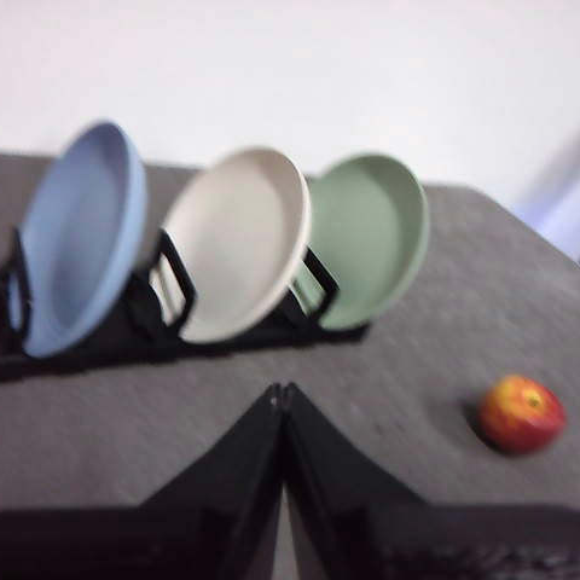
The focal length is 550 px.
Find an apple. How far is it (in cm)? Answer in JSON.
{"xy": [521, 413], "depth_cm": 51.6}
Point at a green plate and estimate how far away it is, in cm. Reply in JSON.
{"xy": [367, 202], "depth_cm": 60.7}
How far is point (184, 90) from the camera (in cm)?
76.5
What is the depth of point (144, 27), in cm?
68.7
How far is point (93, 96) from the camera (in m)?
0.71
